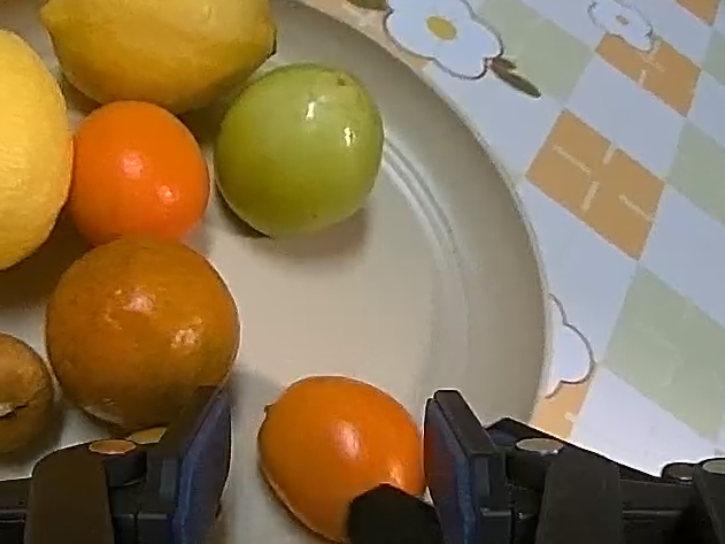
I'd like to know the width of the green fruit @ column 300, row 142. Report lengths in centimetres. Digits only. 4.5
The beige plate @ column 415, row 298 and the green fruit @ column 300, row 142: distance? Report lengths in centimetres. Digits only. 6.5
